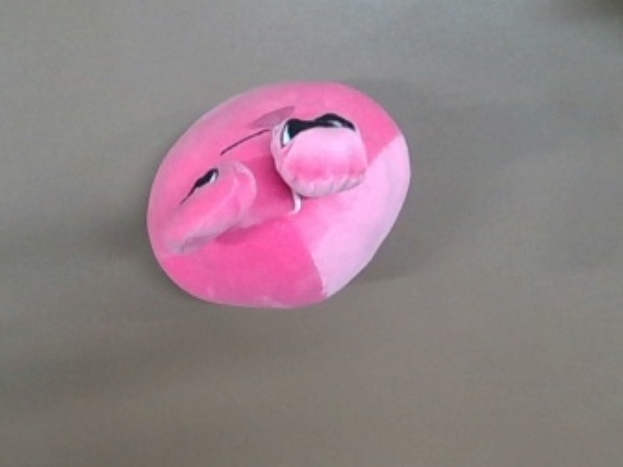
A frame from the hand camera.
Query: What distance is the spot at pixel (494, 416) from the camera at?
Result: 24 in
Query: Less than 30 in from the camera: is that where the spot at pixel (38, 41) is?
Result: yes
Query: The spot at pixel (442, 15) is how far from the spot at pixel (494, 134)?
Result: 4 in
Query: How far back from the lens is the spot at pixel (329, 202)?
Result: 17 in
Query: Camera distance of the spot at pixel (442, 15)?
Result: 22 in
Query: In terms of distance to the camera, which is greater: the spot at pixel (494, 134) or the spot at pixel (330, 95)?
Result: the spot at pixel (494, 134)
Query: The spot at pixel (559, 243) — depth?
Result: 23 in
